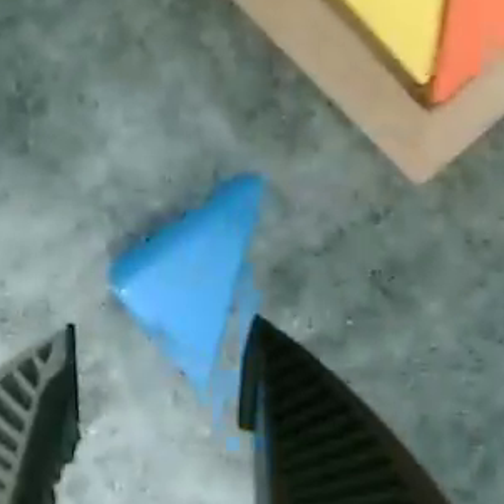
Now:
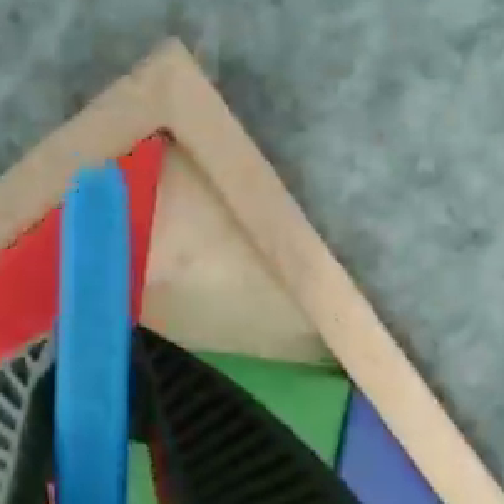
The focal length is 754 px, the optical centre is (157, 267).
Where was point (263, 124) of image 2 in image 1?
out of view
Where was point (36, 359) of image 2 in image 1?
on the gripper
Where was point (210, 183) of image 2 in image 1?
out of view
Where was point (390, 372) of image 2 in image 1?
out of view
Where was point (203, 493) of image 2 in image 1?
on the gripper
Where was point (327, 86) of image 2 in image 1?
out of view
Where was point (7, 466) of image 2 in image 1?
on the gripper
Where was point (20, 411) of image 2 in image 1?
on the gripper
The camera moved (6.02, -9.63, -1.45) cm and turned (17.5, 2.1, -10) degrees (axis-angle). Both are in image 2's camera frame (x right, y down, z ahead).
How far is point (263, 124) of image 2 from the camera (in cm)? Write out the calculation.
In image 1: out of view, so can't triangulate
Depth: about 12.6 cm
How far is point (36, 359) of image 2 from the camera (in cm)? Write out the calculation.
In image 1: it moves with the camera, so can't triangulate
Depth: about 11.7 cm
